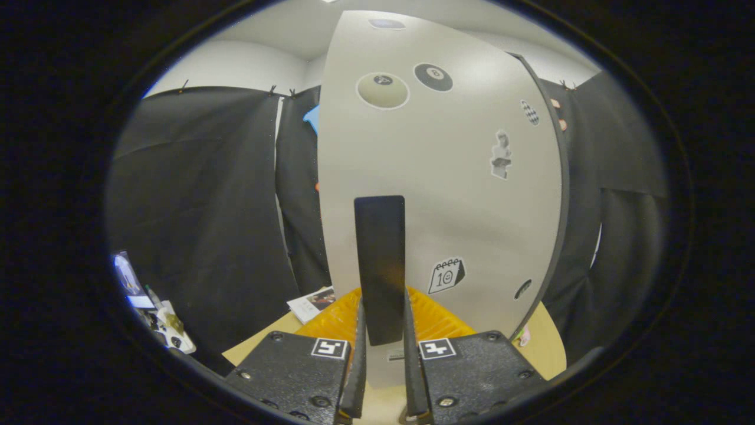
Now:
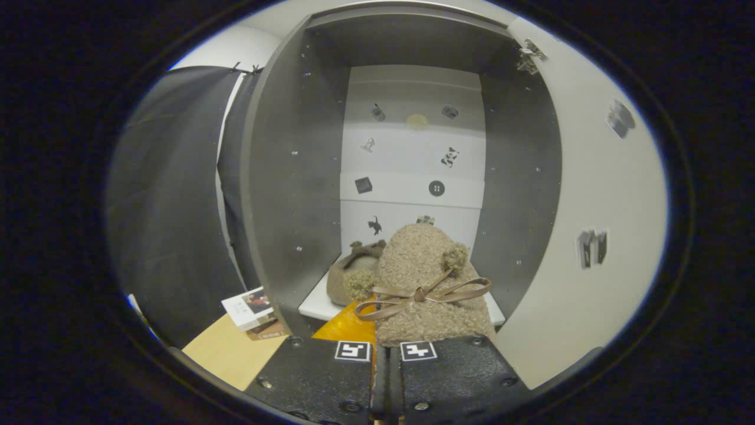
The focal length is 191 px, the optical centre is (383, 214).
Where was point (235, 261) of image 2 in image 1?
[292, 269]
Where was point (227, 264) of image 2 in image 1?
[286, 272]
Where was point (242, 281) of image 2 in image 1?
[297, 286]
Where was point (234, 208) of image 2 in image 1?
[294, 223]
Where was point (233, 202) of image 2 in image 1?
[292, 217]
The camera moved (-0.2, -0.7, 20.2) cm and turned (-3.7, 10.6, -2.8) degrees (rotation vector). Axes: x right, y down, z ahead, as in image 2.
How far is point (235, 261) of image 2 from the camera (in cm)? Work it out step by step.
Match in image 1: (292, 269)
Lens distortion: too large to triangulate
Estimated depth ≈ 75.0 cm
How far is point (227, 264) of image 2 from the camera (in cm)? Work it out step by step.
Match in image 1: (286, 272)
Lens distortion: too large to triangulate
Estimated depth ≈ 69.5 cm
